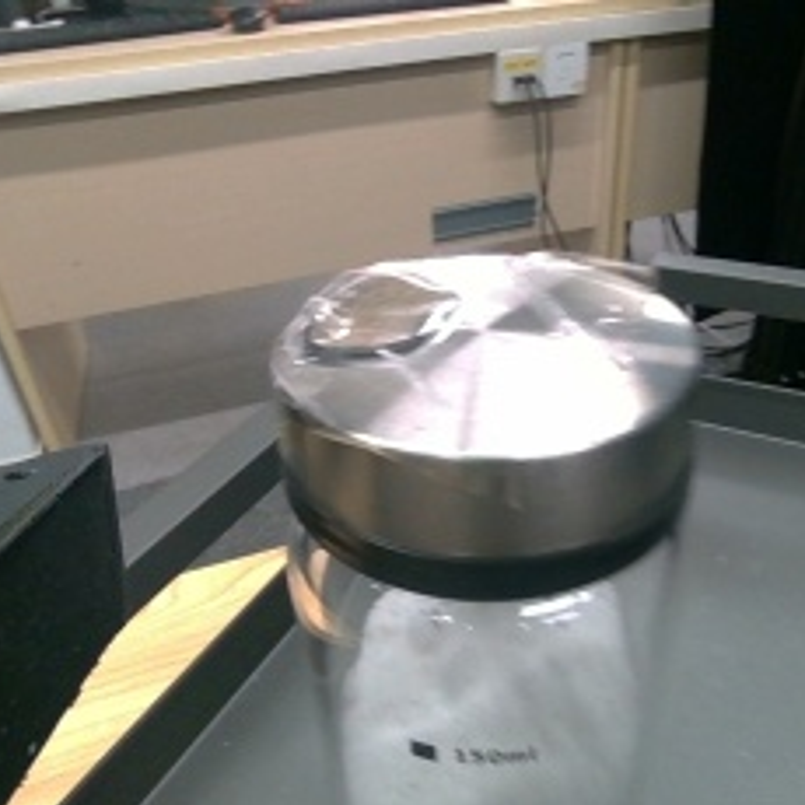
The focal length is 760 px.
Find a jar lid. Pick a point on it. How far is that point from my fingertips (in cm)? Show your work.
Where the fingertips would meet: pixel (470, 471), depth ≈ 11.4 cm
Jar lid: pixel (484, 376), depth ≈ 9.5 cm
Ahead = object depth - fingertip depth = 9.5 - 11.4 = -1.9 cm
Right of the fingertips ≈ 0.0 cm
Down from the fingertips ≈ -1.3 cm
Straight-line distance = √(ahead² + right² + down²) = √((-1.9)² + 0.0² + (-1.3)²) = 2.3 cm
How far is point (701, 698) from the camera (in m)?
0.188
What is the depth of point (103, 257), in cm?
137.3
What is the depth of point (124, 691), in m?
0.262
